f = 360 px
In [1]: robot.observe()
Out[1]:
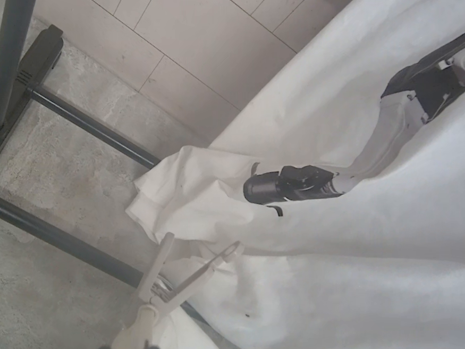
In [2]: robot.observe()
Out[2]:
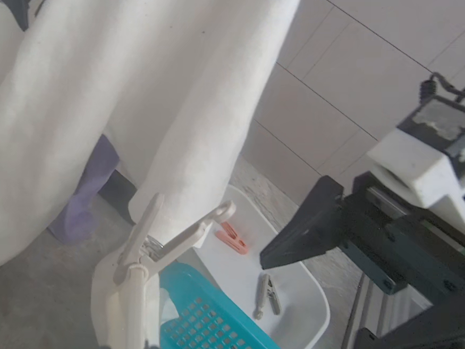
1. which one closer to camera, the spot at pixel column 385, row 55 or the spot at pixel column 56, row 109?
the spot at pixel column 56, row 109
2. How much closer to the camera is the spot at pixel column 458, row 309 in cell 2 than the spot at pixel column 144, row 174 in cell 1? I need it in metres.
0.246 m
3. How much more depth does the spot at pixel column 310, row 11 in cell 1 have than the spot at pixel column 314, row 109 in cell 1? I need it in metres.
around 0.087 m
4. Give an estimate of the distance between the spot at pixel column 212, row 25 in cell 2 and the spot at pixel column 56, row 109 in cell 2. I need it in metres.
around 0.127 m
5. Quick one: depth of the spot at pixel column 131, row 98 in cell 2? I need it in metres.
around 0.265 m
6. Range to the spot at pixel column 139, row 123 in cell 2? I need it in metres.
around 0.278 m
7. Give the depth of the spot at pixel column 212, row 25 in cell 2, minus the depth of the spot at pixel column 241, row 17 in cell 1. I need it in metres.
-0.298 m
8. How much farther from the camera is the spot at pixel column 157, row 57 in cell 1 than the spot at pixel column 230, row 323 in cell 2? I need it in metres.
0.125 m
